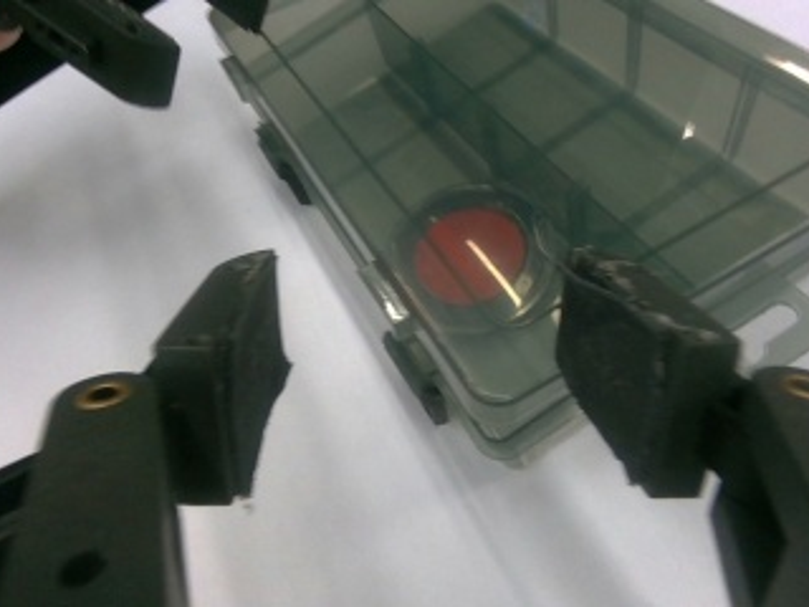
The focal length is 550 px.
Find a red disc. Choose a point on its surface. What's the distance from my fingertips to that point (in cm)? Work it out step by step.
Where the fingertips would meet: at (424, 335), depth ≈ 11.2 cm
Red disc: at (474, 246), depth ≈ 20.6 cm
Ahead = object depth - fingertip depth = 20.6 - 11.2 = 9.4 cm
Right of the fingertips ≈ 2.6 cm
Down from the fingertips ≈ -2.8 cm
Straight-line distance = √(ahead² + right² + down²) = √(9.4² + 2.6² + (-2.8)²) = 10.1 cm
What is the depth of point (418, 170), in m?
0.235
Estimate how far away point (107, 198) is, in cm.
30.0
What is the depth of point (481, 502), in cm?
16.7
